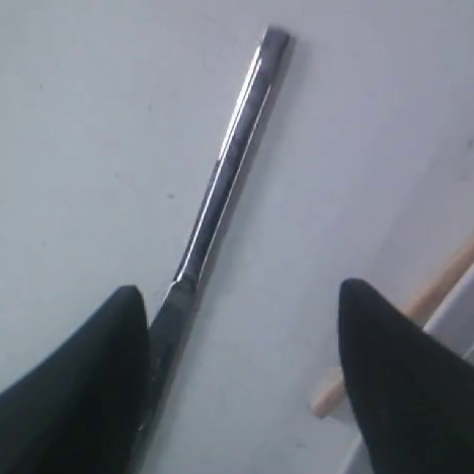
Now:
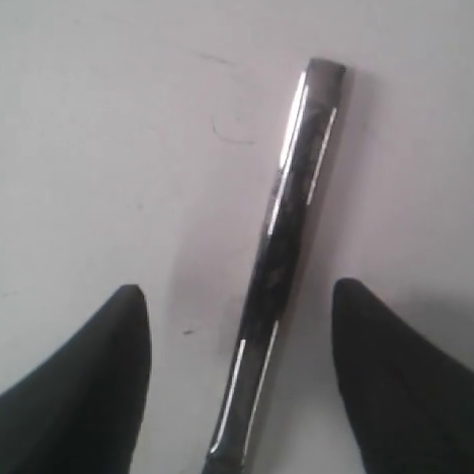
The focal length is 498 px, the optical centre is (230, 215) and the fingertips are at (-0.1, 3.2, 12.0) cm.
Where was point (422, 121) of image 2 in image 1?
[337, 83]
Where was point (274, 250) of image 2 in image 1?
[224, 169]
